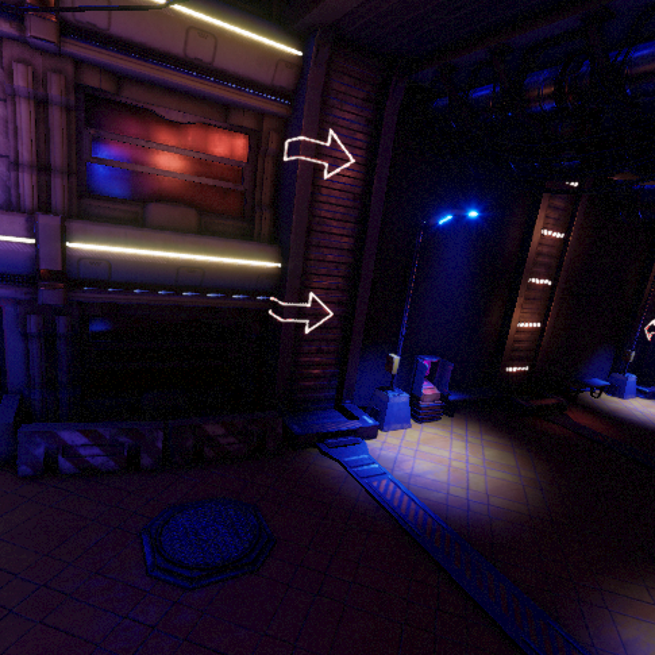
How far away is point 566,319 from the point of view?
17338mm

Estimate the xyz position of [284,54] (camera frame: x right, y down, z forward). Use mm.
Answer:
(-904, -5925, 9953)

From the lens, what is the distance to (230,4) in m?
10.2

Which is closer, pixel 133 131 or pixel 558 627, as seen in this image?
pixel 558 627

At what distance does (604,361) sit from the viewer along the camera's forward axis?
64.3 feet

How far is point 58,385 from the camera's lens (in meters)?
10.2

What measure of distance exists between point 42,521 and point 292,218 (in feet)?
25.4

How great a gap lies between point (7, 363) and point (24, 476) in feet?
10.0

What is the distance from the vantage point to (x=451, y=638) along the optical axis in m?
5.70

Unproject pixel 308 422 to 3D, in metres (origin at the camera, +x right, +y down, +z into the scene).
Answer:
(-0.48, 2.61, 11.62)

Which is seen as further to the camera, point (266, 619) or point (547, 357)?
point (547, 357)

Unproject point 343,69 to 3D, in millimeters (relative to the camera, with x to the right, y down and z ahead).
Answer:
(417, -5894, 10376)

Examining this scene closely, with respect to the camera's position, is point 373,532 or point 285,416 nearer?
point 373,532

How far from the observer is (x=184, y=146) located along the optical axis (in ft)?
34.9

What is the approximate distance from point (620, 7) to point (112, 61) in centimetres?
887

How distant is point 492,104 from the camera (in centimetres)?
992

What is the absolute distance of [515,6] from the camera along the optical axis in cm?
757

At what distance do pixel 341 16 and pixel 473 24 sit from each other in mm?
2589

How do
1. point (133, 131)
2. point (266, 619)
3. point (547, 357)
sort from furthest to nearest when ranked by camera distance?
point (547, 357) > point (133, 131) > point (266, 619)

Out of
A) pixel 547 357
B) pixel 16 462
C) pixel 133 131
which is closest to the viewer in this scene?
pixel 16 462

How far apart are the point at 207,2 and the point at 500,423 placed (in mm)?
13361

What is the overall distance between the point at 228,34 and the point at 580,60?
6.88 meters

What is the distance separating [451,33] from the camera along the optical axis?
8.87 metres
